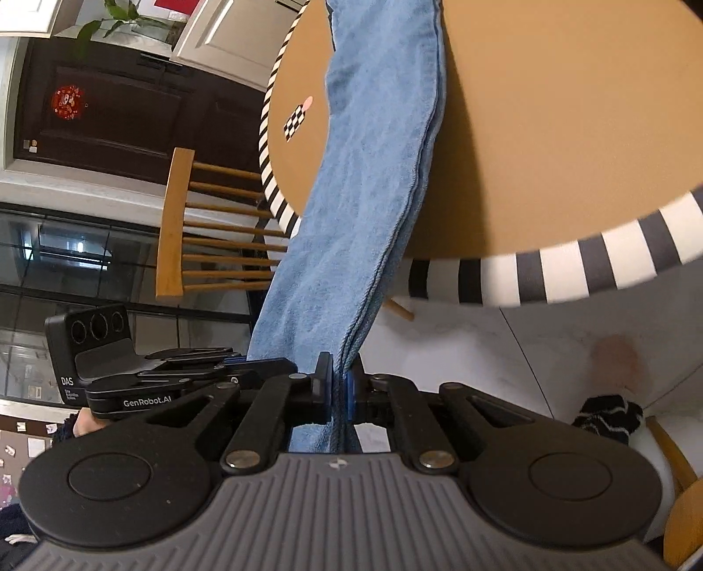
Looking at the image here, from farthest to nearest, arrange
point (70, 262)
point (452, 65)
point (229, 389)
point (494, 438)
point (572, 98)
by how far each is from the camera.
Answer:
point (70, 262)
point (452, 65)
point (572, 98)
point (229, 389)
point (494, 438)

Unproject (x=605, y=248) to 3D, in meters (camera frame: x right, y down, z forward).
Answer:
(0.134, -0.020, 0.121)

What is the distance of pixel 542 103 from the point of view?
0.510 ft

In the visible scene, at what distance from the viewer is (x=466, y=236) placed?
19.7 cm

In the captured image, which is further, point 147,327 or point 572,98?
point 147,327

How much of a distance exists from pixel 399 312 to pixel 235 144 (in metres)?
1.514

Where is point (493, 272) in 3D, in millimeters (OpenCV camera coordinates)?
(91, -10, 177)

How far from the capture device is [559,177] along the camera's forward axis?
0.476 ft

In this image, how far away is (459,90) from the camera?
0.692 ft

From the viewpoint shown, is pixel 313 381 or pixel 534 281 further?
pixel 534 281

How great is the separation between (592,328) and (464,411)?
0.880m

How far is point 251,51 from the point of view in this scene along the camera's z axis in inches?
41.41

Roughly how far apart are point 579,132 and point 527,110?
4.4 cm

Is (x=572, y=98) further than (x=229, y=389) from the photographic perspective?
Yes

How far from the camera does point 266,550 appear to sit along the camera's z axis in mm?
35

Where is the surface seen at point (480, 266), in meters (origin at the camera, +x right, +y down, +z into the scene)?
(0.086, -0.014, 0.184)

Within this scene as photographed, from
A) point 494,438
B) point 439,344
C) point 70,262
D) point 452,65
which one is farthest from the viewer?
point 70,262

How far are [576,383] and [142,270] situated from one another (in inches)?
96.76

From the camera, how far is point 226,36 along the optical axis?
0.962 metres

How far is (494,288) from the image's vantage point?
0.574 feet

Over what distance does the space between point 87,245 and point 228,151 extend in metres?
1.169

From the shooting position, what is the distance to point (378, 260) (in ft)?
0.486

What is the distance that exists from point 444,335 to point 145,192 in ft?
6.376
